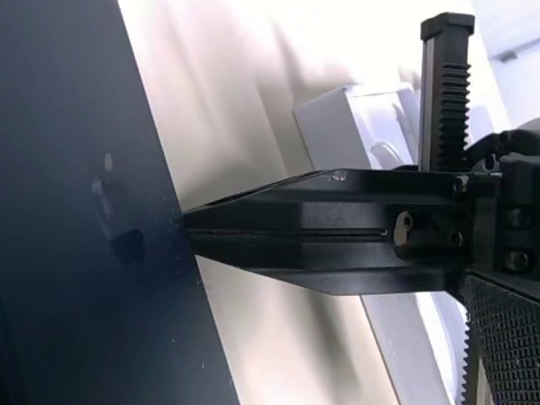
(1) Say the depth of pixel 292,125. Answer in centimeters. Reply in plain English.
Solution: The distance from the camera to pixel 292,125 is 20.7 cm.
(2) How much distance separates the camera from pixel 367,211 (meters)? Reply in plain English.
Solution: The distance between the lens and pixel 367,211 is 0.125 m.
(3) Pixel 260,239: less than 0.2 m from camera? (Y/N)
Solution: Y
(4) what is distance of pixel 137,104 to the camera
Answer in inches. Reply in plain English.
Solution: The camera sees pixel 137,104 at a depth of 4.4 in.
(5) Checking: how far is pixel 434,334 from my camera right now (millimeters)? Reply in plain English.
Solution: From where the picture was taken, pixel 434,334 is about 216 mm away.
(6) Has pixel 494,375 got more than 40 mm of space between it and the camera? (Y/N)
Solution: Y
